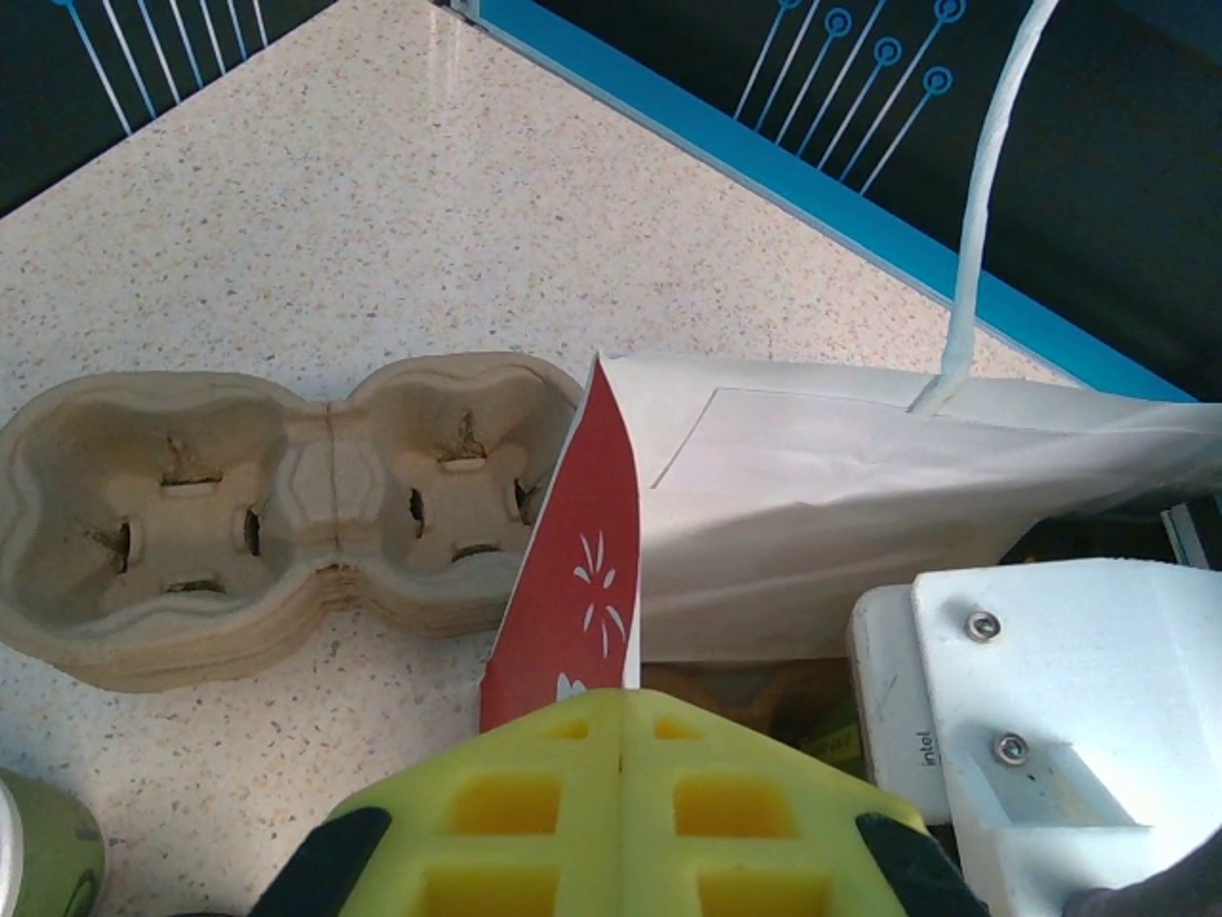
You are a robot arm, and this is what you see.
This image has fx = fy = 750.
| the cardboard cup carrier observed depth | 284 mm. |
